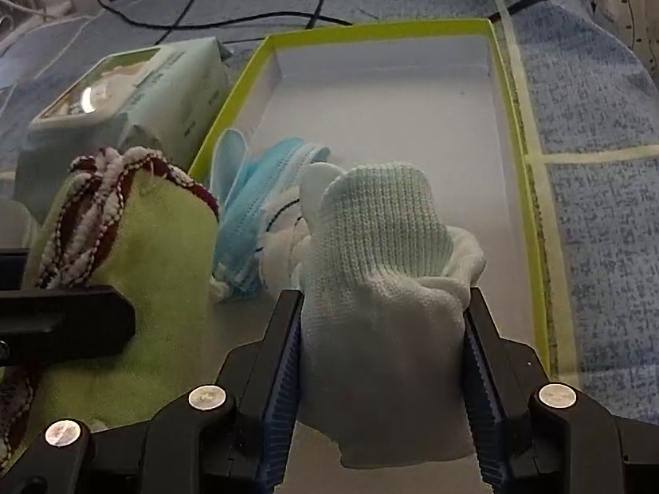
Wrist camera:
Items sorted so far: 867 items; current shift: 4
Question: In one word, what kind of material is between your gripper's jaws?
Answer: Fabric

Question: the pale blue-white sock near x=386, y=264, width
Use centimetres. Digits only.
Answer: 3.5

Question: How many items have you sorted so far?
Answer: 867 items

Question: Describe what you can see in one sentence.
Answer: A black gripper holds a bundled white knit item over a shallow white box with a yellow-green rim, with a blue face mask, a green cloth and a soft plastic packet nearby on a blue patterned cloth.

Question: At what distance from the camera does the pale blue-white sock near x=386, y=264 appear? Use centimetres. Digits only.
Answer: 10.7

